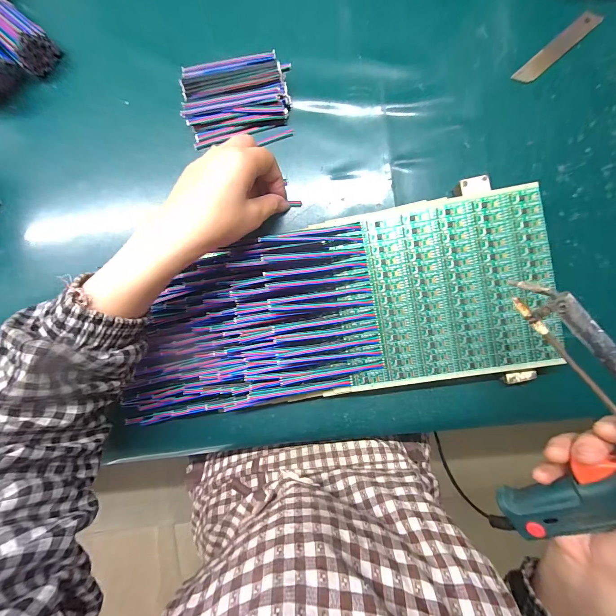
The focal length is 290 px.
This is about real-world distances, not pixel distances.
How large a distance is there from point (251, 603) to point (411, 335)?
22.2 cm

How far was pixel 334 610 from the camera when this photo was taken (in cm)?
16.7

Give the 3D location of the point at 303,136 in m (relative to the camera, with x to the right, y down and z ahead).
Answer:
(-0.005, -0.179, 0.303)

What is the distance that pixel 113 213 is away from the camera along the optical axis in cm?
30.9

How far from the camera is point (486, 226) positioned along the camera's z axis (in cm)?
26.9

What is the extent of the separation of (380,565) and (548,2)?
531 mm

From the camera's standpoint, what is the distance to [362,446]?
33.6cm

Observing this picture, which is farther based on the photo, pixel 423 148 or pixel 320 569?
pixel 423 148

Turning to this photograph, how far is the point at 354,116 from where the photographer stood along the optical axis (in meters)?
0.299

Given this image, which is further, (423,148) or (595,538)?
(423,148)

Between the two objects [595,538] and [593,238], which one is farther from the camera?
[593,238]

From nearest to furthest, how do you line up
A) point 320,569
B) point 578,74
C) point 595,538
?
point 320,569 < point 595,538 < point 578,74

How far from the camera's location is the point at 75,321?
19.8 centimetres

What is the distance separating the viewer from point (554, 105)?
11.50 inches

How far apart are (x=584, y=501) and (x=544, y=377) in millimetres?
101

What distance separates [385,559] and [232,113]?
0.402 metres

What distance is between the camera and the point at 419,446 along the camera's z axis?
387 millimetres

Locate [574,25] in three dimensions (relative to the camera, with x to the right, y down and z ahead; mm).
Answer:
(262, -278, 286)

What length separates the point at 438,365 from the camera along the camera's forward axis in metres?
0.273

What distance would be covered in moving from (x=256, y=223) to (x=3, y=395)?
0.670ft

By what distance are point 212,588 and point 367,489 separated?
5.60 inches

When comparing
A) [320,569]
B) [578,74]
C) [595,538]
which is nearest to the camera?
[320,569]

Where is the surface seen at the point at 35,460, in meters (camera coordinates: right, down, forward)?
(-0.183, 0.102, 0.195)
